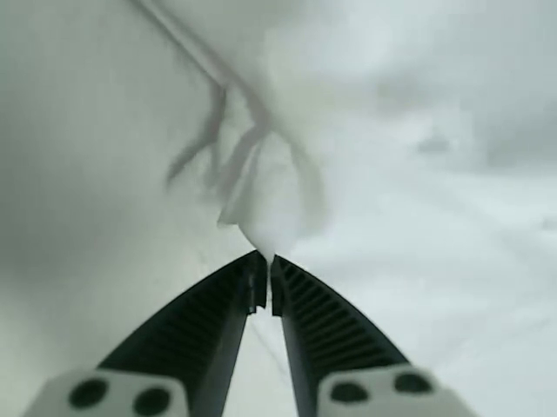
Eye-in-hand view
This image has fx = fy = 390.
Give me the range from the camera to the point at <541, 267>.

~160mm

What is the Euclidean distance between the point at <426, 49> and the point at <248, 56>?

~59mm

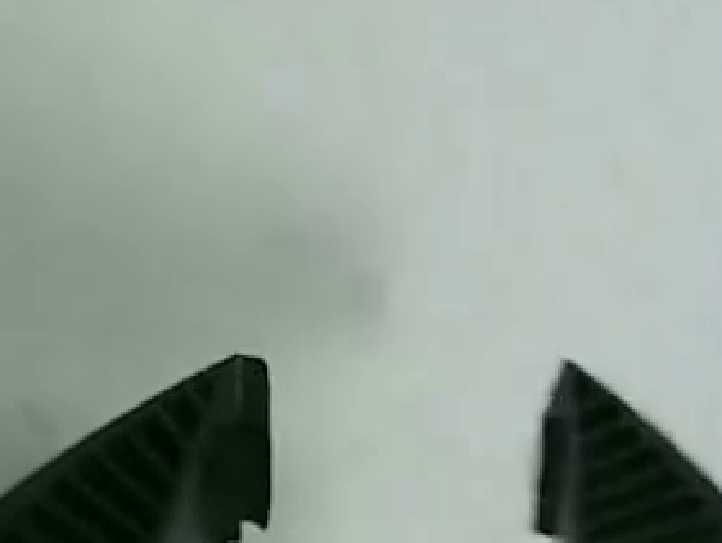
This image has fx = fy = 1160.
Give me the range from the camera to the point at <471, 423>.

~158mm

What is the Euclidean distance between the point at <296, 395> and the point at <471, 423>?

~24mm

